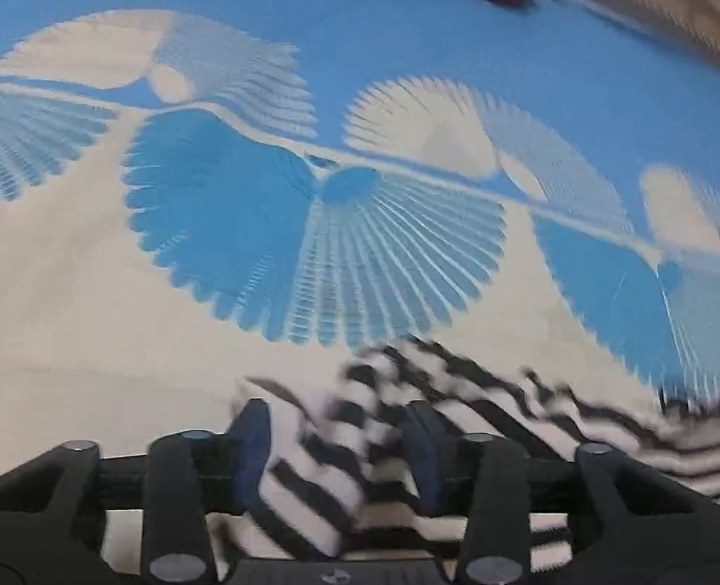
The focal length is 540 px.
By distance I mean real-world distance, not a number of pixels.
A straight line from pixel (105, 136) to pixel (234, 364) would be 18.3cm long.
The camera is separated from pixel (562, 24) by 75.6cm.
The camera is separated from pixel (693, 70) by 92.9cm.
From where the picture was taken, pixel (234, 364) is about 26.0cm away.
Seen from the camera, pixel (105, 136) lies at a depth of 31.7cm.
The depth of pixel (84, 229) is 27.3cm.
